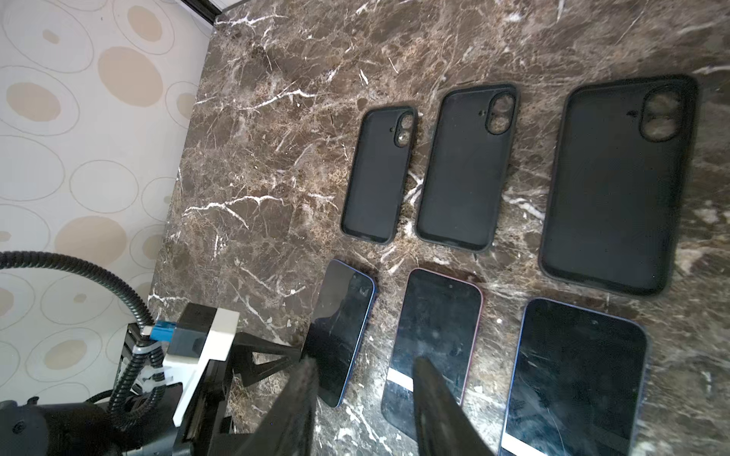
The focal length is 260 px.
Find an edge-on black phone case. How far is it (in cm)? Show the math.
Pixel: (373, 198)
Edges: (365, 240), (392, 106)
Size in pixels = √((392 - 365)² + (240 - 106)²) = 137 px
True size ≈ 15.4 cm
Depth = focal length · true size / size in pixels = 260 · 15.4 / 137 = 29.2 cm
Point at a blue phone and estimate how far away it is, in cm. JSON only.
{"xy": [346, 298], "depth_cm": 29.6}
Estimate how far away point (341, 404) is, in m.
0.289
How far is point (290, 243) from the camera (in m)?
0.365
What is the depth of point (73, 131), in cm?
49.0
